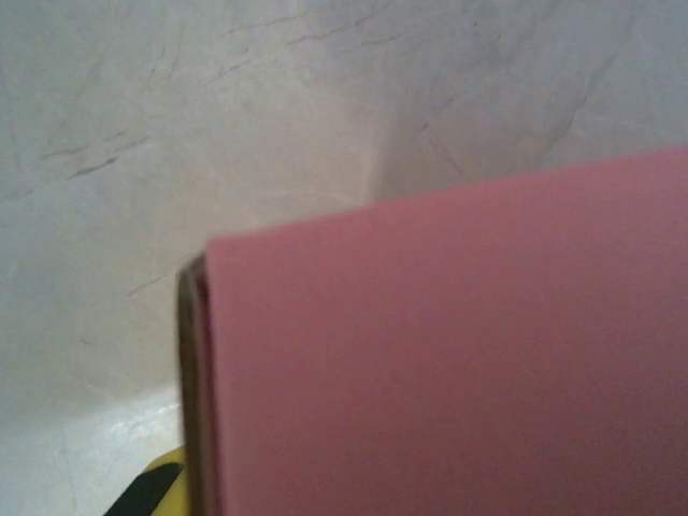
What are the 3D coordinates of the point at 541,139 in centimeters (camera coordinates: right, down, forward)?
(6.4, -3.8, 13.1)

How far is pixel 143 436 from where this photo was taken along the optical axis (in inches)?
4.06

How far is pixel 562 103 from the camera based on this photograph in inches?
5.16

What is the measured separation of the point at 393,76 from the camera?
107 mm

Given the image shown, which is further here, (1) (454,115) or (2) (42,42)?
(1) (454,115)

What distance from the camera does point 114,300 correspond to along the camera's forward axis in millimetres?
93

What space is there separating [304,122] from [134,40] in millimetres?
39

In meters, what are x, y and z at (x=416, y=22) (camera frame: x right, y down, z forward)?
(0.020, -0.060, 0.106)

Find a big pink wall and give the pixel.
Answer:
(452, 355)

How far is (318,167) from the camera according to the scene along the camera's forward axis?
0.344 feet

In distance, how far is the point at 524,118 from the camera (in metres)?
0.126

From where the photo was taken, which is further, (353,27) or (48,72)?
(353,27)

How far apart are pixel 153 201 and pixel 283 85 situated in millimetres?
39

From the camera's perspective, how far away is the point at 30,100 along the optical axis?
7.9 centimetres

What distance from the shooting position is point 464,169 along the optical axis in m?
0.122

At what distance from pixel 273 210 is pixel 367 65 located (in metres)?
0.043

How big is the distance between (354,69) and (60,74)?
0.205ft

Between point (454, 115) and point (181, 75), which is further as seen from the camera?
point (454, 115)
